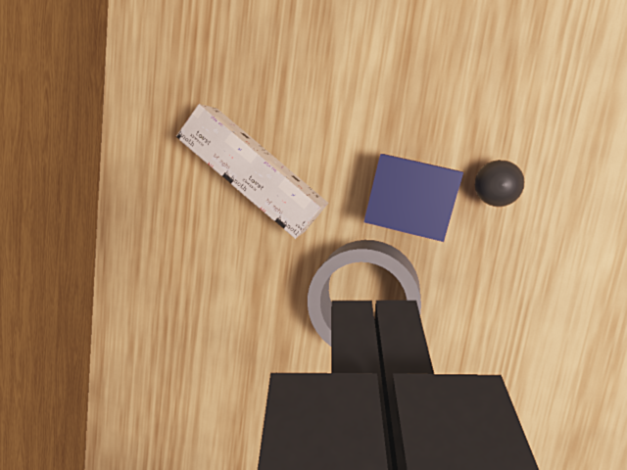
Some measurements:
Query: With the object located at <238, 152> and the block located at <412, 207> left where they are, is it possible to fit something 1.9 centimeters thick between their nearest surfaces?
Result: yes
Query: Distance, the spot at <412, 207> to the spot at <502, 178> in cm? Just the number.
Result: 7.4
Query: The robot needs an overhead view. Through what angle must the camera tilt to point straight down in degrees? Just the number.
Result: 14
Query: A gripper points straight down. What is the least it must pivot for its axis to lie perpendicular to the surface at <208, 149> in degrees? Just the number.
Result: 0
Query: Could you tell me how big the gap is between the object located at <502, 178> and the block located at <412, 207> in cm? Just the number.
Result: 1.4
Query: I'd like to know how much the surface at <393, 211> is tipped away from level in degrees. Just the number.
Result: 0
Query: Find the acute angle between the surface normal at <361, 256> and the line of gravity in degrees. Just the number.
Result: 0
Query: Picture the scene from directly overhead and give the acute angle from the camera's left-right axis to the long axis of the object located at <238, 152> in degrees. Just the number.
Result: 39
